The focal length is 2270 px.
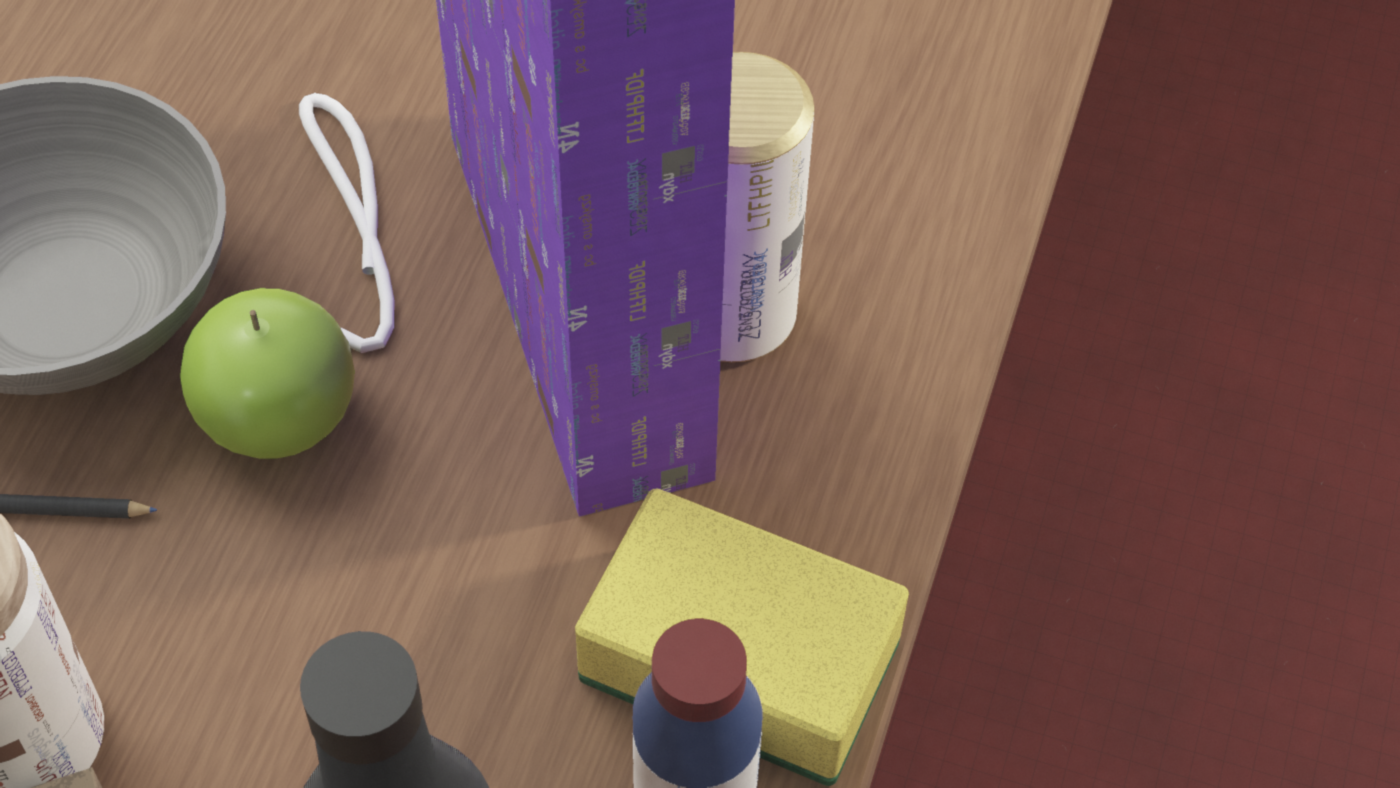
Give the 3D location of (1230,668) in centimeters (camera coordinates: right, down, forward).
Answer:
(37.9, 19.6, 162.3)

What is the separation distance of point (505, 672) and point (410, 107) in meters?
0.28

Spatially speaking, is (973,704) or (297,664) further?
(973,704)

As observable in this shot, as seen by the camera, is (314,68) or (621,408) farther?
(314,68)

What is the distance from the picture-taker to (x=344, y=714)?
580 millimetres

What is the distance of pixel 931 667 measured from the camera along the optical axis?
162.0 centimetres

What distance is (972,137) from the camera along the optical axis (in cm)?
99.0

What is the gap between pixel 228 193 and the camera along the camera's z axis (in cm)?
96.7

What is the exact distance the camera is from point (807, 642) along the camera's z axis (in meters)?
0.81

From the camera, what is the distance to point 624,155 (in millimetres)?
709

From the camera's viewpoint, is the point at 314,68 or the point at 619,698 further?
the point at 314,68

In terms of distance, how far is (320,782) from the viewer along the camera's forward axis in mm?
629

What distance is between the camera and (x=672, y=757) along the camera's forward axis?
2.389 feet

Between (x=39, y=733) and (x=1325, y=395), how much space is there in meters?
1.22

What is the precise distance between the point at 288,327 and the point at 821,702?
0.807ft

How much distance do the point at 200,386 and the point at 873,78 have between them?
1.100 feet

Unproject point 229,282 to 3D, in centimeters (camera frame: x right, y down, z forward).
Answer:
(-19.5, -4.6, 94.1)

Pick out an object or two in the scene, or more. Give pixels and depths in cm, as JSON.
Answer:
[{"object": "bottle", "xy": [697, 712], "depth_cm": 70.8}]
